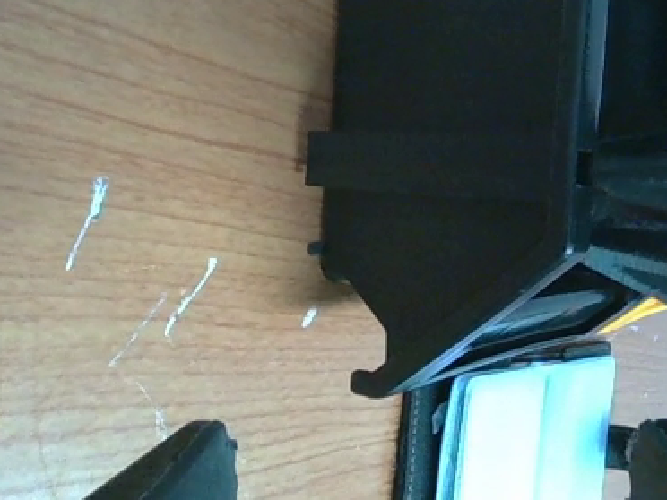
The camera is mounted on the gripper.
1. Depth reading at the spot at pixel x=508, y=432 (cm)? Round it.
About 25 centimeters
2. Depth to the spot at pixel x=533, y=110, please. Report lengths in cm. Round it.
About 14 centimeters
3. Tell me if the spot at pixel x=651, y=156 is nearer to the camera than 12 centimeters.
No
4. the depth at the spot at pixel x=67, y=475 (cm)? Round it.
About 15 centimeters
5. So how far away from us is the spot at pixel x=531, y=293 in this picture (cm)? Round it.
About 14 centimeters
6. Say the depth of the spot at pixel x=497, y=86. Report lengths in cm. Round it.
About 14 centimeters
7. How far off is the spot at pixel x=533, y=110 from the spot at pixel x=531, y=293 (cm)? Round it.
About 4 centimeters
